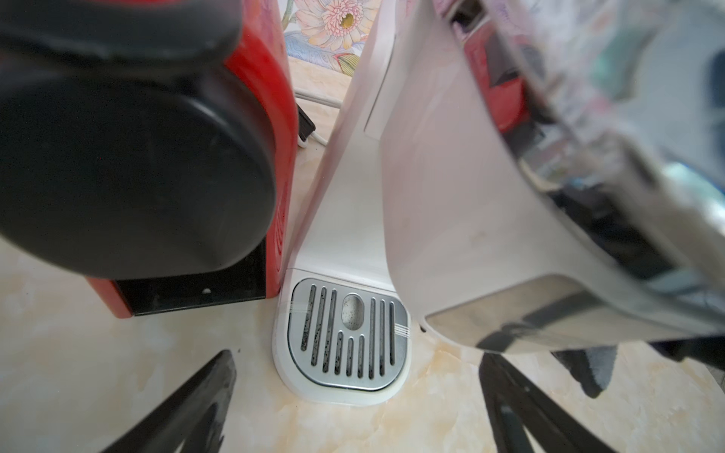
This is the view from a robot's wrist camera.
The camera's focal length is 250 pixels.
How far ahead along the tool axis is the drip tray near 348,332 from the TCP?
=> 8.0 centimeters
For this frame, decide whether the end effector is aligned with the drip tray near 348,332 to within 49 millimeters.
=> no
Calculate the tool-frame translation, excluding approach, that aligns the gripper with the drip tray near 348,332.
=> 0.8 centimeters left / 7.7 centimeters down
